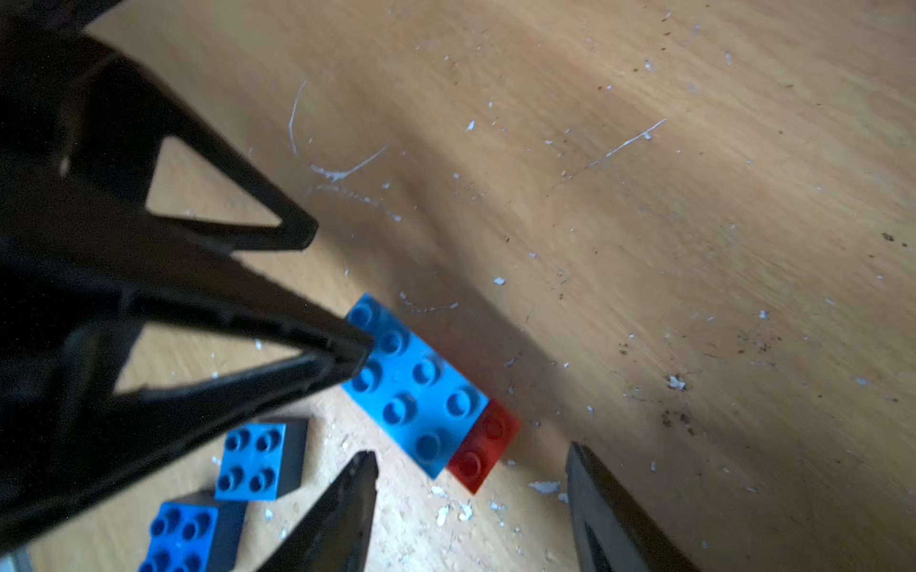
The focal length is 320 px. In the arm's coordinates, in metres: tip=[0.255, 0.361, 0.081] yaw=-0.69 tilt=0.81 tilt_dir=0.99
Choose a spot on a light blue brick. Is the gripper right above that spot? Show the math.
Light blue brick: at (408, 388)
Going straight down, the gripper lands at: (470, 455)
Error right in the picture ≈ -0.020 m
Error up in the picture ≈ 0.021 m
Picture right, in the arm's axes = (cos(yaw), sin(yaw)) = (cos(-0.69), sin(-0.69)) = (0.771, -0.637)
Picture up, in the arm's axes = (-sin(yaw), cos(yaw)) = (0.637, 0.771)
Move = error right × picture right + error up × picture up = -0.020 × (0.771, -0.637) + 0.021 × (0.637, 0.771) = (-0.002, 0.029) m
Goal = tip + move = (0.255, 0.361) + (-0.002, 0.029) = (0.253, 0.390) m
Distance to move = √((-0.002)² + 0.029²) = 0.029 m
Lined up (within 0.02 m)? 0.029 ≥ 0.02, so no
